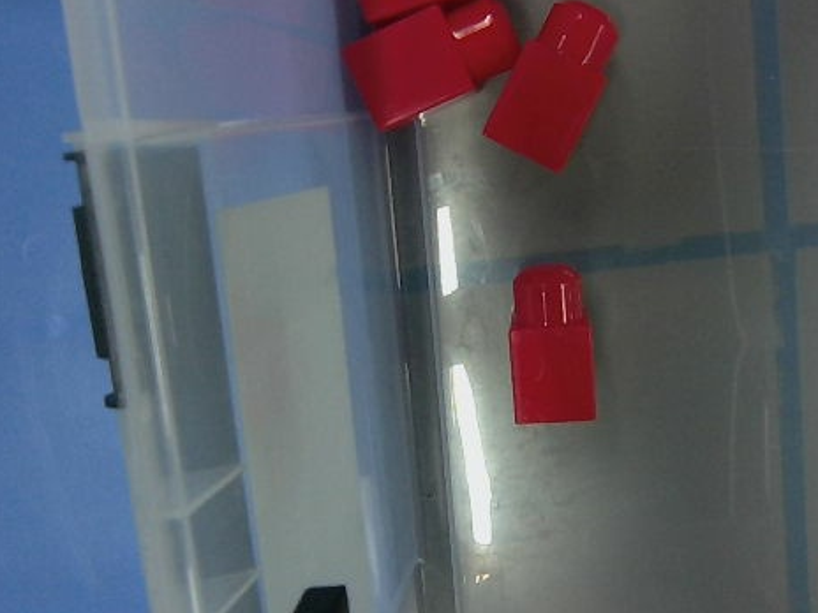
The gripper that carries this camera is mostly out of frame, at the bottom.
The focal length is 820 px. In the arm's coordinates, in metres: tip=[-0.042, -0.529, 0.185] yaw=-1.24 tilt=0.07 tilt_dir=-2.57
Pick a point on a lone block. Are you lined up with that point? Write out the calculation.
Lone block: pixel (552, 346)
Where the gripper would land: (559, 392)
Offset right in the image ≈ -0.001 m
Offset up in the image ≈ 0.017 m
Image right, in the arm's axes = (cos(yaw), sin(yaw)) = (cos(-1.24), sin(-1.24)) = (0.325, -0.946)
Image up, in the arm's axes = (-sin(yaw), cos(yaw)) = (0.946, 0.325)
Move = offset right × image right + offset up × image up = -0.001 × (0.325, -0.946) + 0.017 × (0.946, 0.325) = (0.016, 0.006) m
Target = tip + move = (-0.042, -0.529) + (0.016, 0.006) = (-0.026, -0.523) m
Length of the move = √(0.016² + 0.006²) = 0.017 m
Lined up (within 0.02 m)? 0.017 < 0.02, so yes
